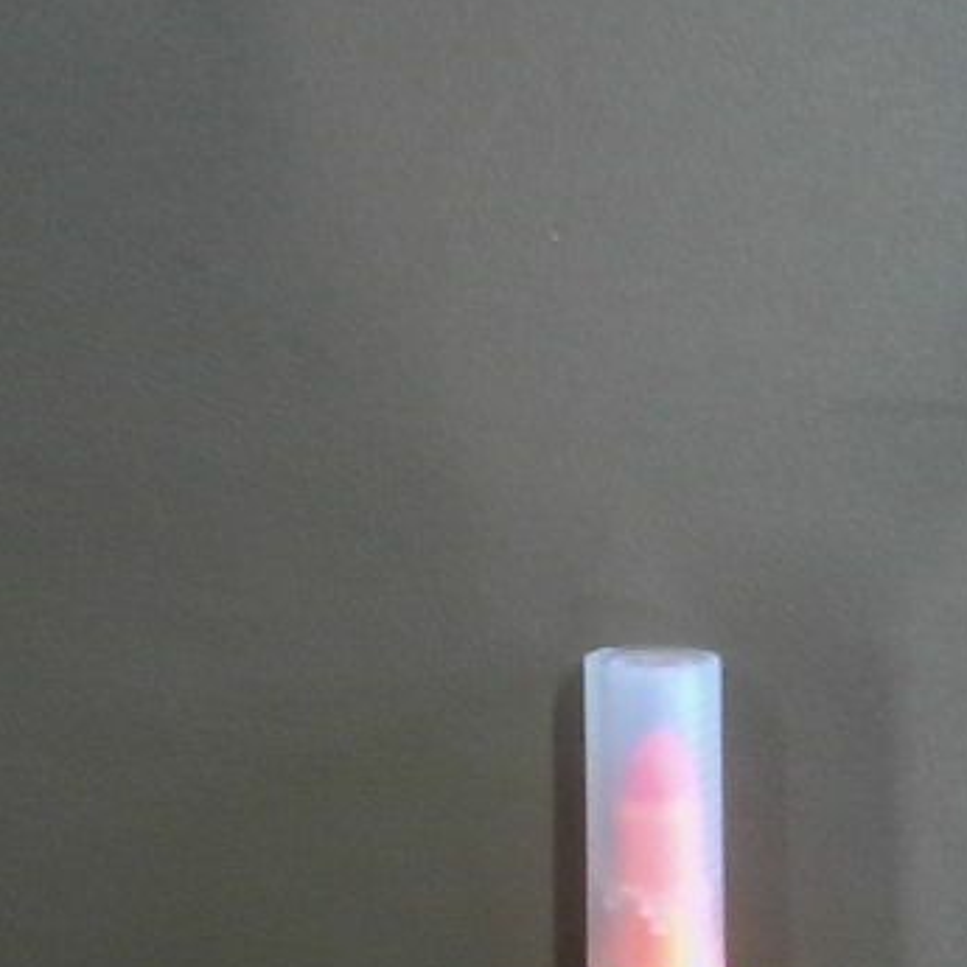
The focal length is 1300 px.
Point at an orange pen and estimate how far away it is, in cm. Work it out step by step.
Position in the image: (651, 696)
Opposite edges: (587, 848), (721, 847)
Apparent size = sqrt((721 - 587)^2 + (848 - 847)^2) = 134 px
True size ≈ 1.5 cm
Depth = focal length * true size / apparent size = 1300 * 1.5 / 134 = 14.6 cm
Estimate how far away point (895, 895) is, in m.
0.153
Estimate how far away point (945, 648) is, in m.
0.154
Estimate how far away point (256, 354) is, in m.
0.156
